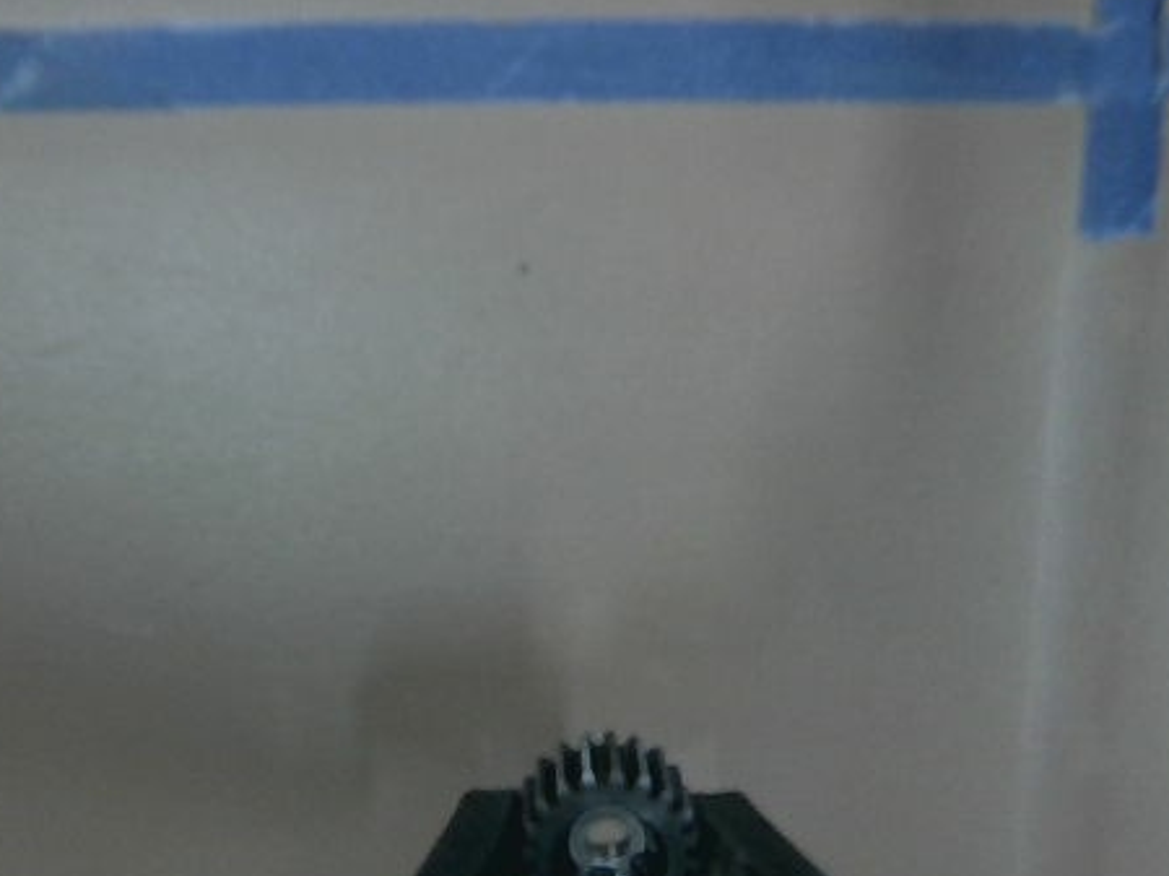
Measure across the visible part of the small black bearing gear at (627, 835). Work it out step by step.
Real size: about 2.0 cm
Endpoints: (526, 835), (694, 835)
Size in pixels = 694 - 526 = 168 px
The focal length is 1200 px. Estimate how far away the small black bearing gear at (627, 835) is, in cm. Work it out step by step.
Depth = focal length * real size / size in pixels = 1200 * 2.0 / 168 = 14.3 cm
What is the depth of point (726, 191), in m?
0.156
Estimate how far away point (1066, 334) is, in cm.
15.9
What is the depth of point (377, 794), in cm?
17.1
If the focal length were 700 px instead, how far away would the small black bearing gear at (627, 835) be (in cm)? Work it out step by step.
Depth = focal length * real size / size in pixels = 700 * 2.0 / 168 = 8.3 cm
